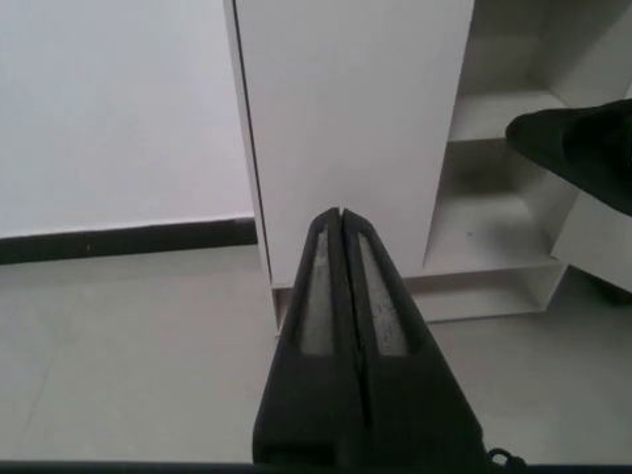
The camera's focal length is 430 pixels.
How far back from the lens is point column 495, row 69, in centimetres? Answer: approximately 63 centimetres
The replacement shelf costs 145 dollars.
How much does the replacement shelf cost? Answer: The replacement shelf costs 145 dollars.
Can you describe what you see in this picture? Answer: I see my dark gripper fingers pointing toward a white cabinet with open shelves on its right side, standing on a pale floor by a white wall, with a dark rounded object at the right edge.
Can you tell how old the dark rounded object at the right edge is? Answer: No, I can't tell its age from the photo.
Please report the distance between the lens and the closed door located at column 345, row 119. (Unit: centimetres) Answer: approximately 42 centimetres
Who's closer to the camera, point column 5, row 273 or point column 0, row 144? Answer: point column 0, row 144
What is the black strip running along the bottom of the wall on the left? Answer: It is a baseboard.
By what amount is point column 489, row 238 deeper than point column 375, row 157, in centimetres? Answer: approximately 18 centimetres
